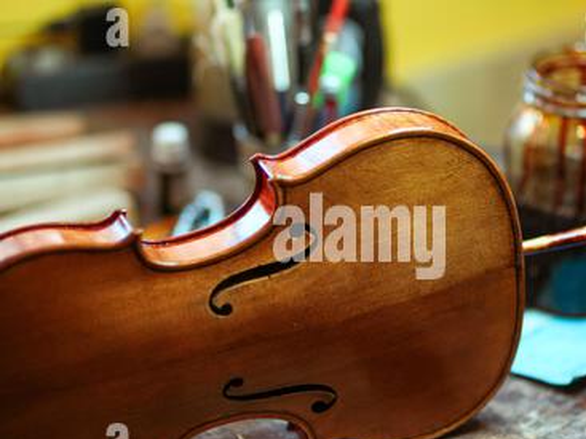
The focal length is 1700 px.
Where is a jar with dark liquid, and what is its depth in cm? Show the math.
Pixel: (585, 174)
Edges: (585, 47), (585, 312)
Size in the image = 312 - 47 = 265 px
True size: about 18.1 cm
Depth = focal length * true size / size in the image = 1700 * 18.1 / 265 = 116.1 cm
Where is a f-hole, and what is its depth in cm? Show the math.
Pixel: (283, 391)
Edges: (222, 390), (336, 396)
Size in the image = sqrt((336 - 222)^2 + (396 - 390)^2) = 114 px
True size: about 6.7 cm
Depth = focal length * true size / size in the image = 1700 * 6.7 / 114 = 99.9 cm
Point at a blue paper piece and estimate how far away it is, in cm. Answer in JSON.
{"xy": [570, 345], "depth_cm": 112.9}
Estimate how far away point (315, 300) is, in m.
0.979
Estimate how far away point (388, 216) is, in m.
0.983
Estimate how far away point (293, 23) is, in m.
1.256
